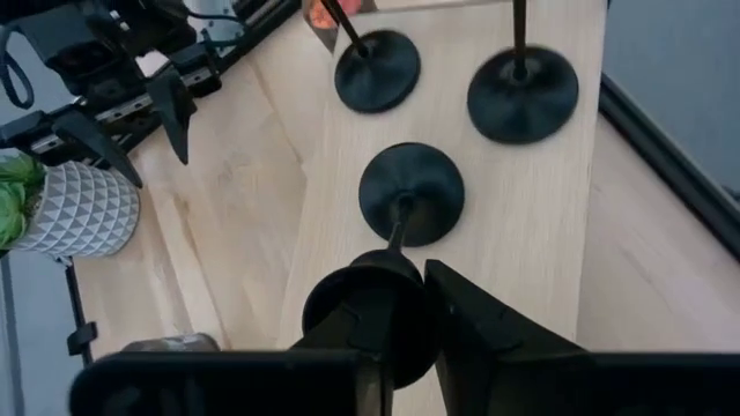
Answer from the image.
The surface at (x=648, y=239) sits 33.2 centimeters from the camera.
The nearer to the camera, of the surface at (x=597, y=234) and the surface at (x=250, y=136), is the surface at (x=597, y=234).
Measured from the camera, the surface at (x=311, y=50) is 51.1 centimeters away.
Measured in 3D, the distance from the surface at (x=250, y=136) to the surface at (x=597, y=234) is 43.4 centimeters.
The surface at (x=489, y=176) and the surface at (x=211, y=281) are 39.9 centimeters apart.
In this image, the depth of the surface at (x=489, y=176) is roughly 25.1 centimeters.
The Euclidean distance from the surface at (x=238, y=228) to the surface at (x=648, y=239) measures 45.4 centimeters.
